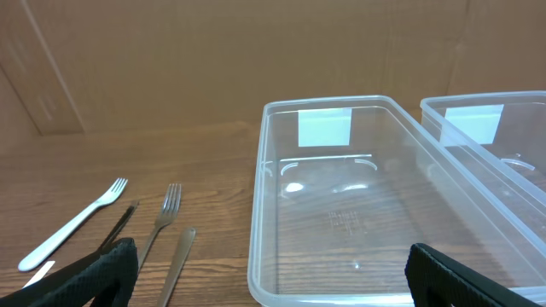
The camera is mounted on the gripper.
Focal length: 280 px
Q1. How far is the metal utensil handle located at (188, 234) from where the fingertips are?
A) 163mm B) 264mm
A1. B

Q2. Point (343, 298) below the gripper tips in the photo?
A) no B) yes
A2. B

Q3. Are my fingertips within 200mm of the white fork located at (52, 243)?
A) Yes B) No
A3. B

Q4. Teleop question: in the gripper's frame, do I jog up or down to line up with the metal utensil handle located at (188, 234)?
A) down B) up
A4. A

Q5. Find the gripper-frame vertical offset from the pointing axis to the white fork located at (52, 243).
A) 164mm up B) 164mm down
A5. B

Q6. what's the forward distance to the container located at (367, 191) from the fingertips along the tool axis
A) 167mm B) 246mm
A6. B

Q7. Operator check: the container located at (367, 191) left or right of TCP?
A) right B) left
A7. A

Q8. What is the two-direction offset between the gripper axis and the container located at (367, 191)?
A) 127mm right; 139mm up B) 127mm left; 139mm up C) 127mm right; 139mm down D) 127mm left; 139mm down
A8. C

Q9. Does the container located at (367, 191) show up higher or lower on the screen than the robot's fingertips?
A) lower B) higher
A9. B

